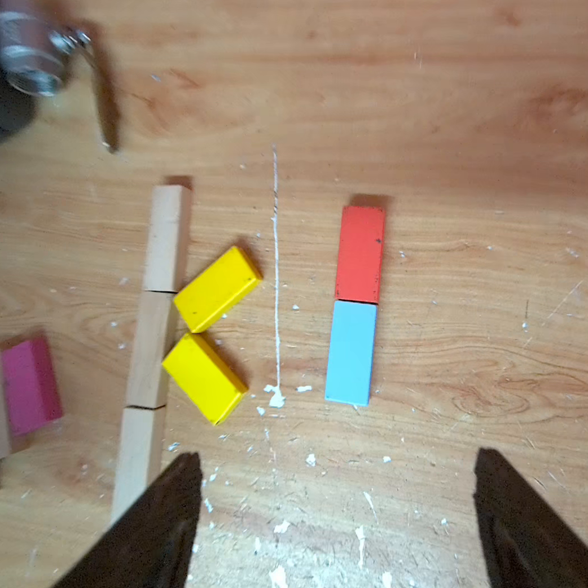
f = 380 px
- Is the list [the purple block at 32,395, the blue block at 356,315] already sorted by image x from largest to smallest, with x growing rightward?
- no
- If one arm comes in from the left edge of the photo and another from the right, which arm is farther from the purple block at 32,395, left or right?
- right
